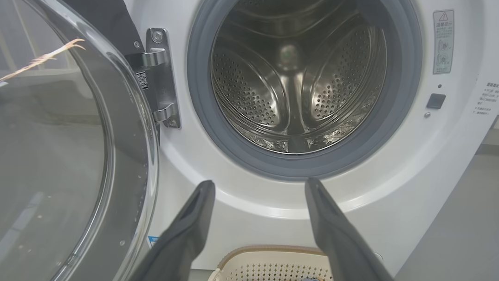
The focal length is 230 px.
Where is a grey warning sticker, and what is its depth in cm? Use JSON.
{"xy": [443, 16], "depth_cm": 27.2}
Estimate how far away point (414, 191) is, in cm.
38.9
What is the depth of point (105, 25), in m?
0.209
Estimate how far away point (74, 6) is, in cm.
17.6
